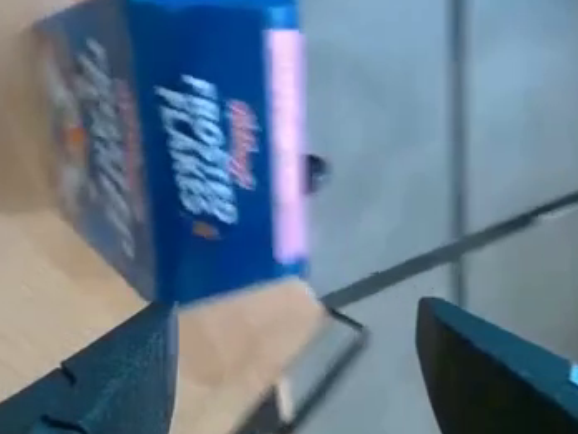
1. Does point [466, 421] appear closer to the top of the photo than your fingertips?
No.
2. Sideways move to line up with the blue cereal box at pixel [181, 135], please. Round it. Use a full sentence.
The left/right gap between the gripper fingers and the blue cereal box at pixel [181, 135] measures 3 centimetres left.
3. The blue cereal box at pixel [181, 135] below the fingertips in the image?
No.
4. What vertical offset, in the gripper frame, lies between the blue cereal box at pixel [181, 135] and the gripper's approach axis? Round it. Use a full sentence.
In the wrist camera image, the vertical offset of the blue cereal box at pixel [181, 135] from the gripper's pointing line is 3 centimetres up.
